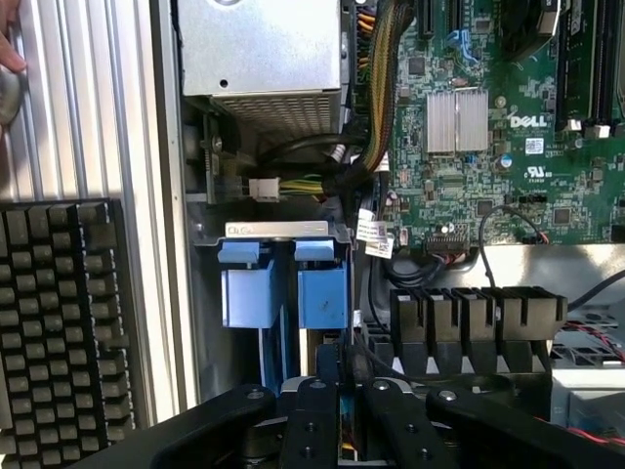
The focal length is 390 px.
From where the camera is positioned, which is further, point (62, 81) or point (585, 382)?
point (62, 81)

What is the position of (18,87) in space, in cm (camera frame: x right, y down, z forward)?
(-24.8, -12.8, 32.1)

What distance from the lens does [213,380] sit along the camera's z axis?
0.639 ft

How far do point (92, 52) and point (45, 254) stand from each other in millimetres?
173

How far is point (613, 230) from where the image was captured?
0.289 metres

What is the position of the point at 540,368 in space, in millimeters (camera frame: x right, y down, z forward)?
(136, 77, 226)

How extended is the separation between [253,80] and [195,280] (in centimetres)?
8.5

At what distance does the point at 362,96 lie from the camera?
0.276 meters

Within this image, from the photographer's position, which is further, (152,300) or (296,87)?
(152,300)

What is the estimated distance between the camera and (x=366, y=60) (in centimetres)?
25.9

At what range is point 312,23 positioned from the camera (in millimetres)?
145

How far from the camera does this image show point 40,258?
30.5 centimetres

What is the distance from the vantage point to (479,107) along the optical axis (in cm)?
27.9

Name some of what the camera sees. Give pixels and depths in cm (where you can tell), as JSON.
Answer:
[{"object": "keyboard", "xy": [59, 312], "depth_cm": 31.2}, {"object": "black cables", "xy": [371, 147]}, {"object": "motherboard", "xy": [487, 127], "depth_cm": 27.9}]

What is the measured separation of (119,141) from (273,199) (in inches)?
7.43

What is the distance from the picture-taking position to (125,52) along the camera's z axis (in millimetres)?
319

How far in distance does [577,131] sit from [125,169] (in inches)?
14.08

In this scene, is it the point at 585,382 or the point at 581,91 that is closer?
the point at 585,382
